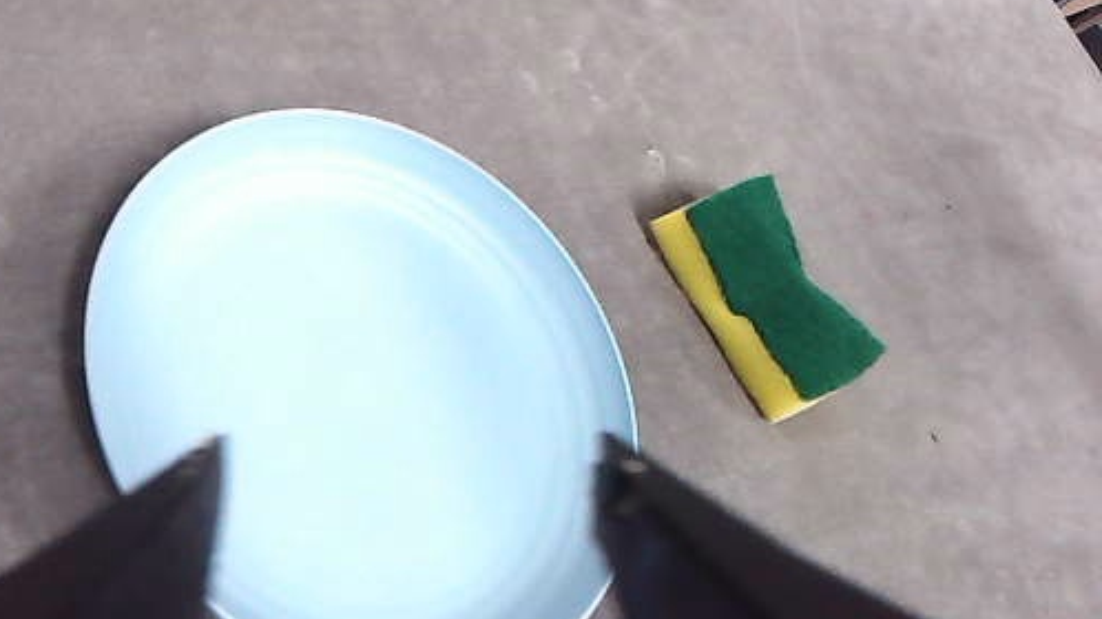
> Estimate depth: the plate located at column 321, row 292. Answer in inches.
Somewhere near 13.9 inches.
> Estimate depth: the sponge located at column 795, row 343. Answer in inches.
Somewhere near 17.2 inches.
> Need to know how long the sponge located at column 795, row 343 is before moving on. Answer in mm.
Around 99 millimeters long.
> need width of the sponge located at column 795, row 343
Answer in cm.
I'd estimate 4.7 centimeters.
